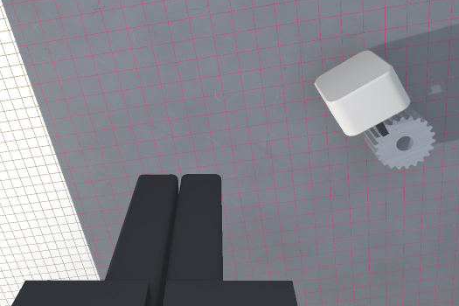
The lateral shift required before the jaws line up with the charger is 89 mm to the right.
The gear is positioned to the gripper's right.
To bring the tool in line with the spot at pixel column 396, row 210, nudge it right.
